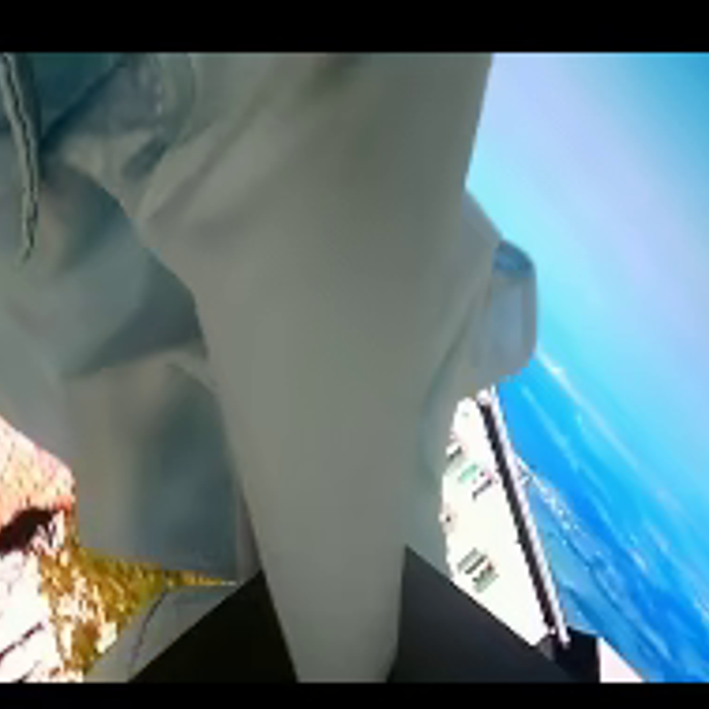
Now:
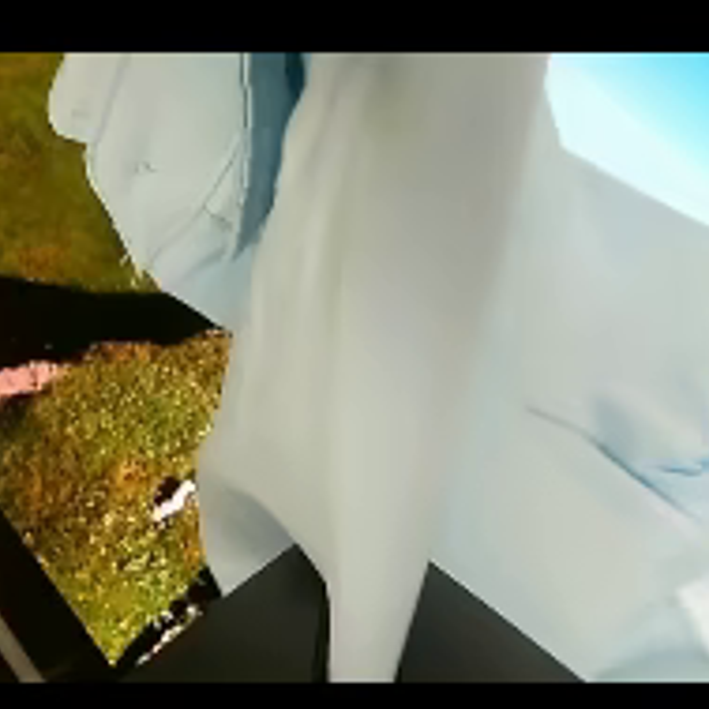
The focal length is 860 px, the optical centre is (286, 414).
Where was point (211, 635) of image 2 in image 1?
on the gripper
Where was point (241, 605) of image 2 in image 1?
on the gripper
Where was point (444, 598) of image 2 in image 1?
on the gripper
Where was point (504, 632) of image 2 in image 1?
on the gripper
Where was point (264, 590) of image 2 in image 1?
on the gripper
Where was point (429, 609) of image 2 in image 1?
on the gripper
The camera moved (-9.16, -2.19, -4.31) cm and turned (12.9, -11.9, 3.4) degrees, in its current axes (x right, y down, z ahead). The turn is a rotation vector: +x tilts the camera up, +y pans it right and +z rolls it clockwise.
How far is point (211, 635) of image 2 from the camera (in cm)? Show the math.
Same point in image 1: it moves with the camera, so can't triangulate
Depth by eye ≈ 11.4 cm
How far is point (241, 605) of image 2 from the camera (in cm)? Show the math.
Same point in image 1: it moves with the camera, so can't triangulate
Depth by eye ≈ 12.2 cm
